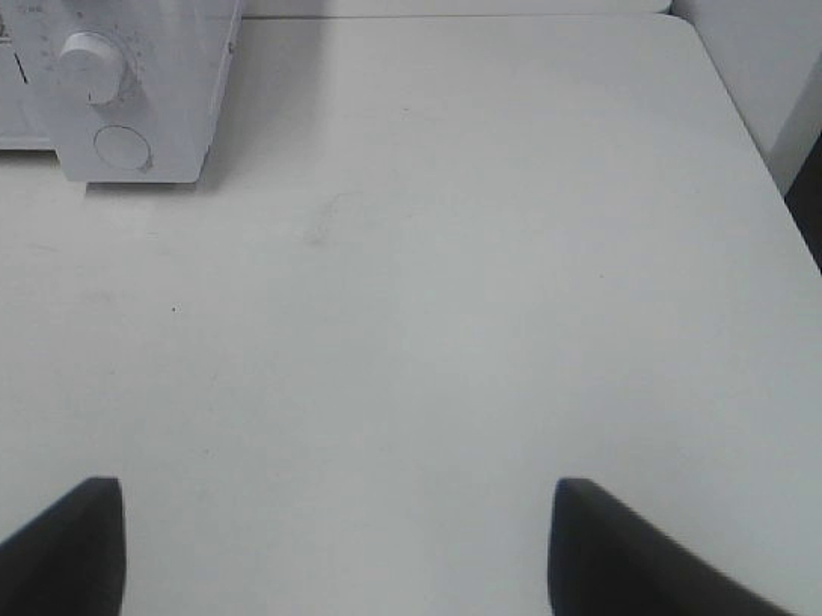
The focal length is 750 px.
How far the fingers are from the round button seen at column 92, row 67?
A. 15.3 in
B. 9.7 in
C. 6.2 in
A
